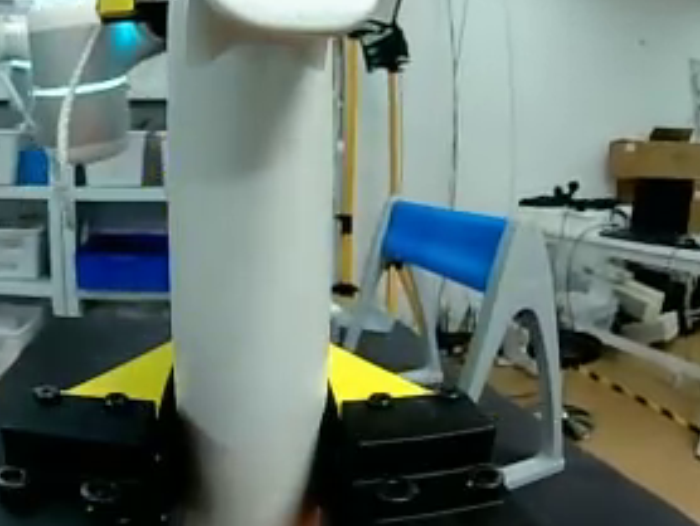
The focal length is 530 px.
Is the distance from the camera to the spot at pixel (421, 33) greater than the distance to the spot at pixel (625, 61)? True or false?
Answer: false
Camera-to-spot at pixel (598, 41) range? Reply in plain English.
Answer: Its depth is about 3.21 m.
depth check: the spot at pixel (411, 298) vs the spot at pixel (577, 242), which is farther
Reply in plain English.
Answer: The farther one is the spot at pixel (411, 298).
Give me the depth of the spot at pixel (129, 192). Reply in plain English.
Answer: It's about 2.00 m away.
